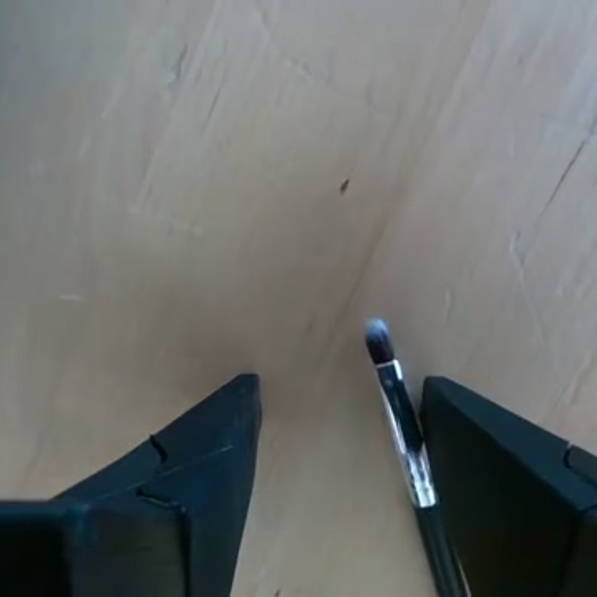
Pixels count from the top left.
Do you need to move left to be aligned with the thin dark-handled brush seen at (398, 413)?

no

